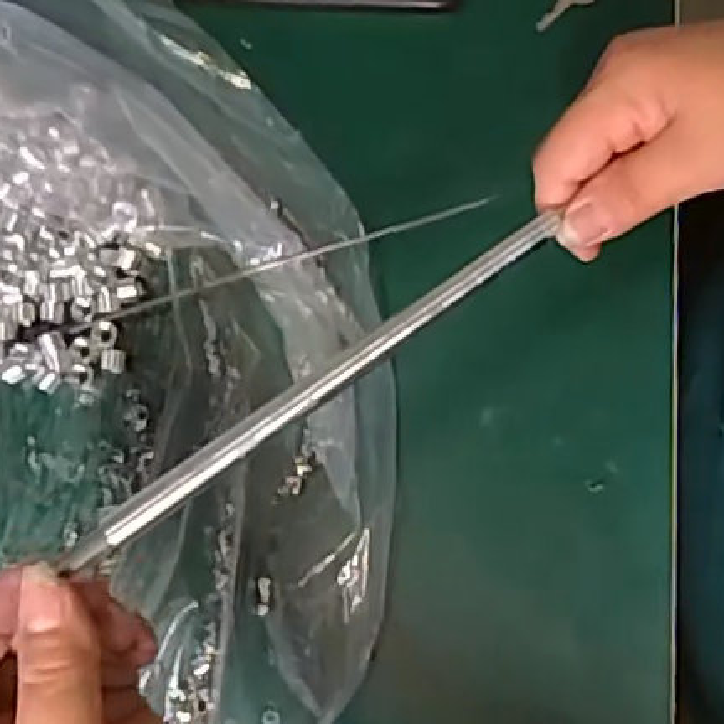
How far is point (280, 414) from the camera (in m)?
0.33
